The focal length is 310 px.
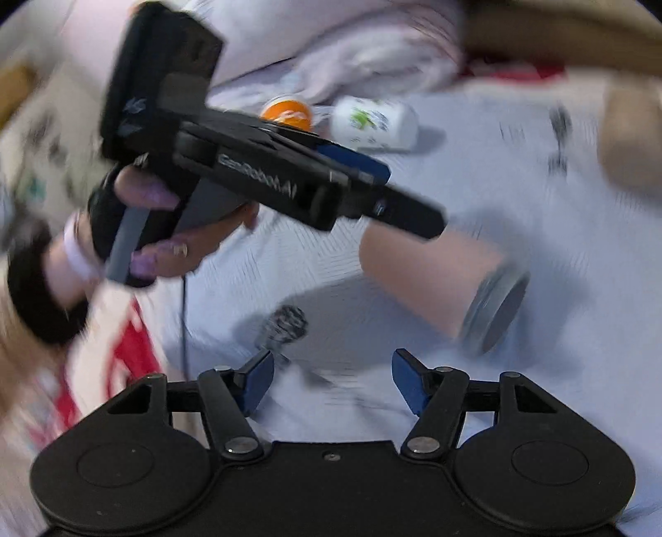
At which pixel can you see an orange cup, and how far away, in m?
(288, 114), 0.369 m

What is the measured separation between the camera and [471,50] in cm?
34.2

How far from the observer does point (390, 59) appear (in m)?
0.330

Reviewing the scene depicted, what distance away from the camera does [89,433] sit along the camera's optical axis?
1.84 inches

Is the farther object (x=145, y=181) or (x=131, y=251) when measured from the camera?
(x=131, y=251)

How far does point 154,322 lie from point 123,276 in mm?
271

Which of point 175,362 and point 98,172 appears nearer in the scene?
point 175,362

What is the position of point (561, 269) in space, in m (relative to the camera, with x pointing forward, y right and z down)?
(0.182, 0.169, -0.013)

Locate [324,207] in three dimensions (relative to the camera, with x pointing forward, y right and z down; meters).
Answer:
(0.112, -0.003, -0.030)

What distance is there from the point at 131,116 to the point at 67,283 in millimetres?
176

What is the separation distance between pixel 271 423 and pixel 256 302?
0.127 m

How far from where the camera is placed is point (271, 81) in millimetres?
467

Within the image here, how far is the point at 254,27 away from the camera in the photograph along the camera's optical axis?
336 mm

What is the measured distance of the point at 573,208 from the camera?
193 millimetres

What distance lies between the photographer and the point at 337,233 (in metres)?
0.307

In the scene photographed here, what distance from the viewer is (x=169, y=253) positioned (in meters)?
0.158

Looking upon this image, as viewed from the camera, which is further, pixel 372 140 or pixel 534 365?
pixel 372 140
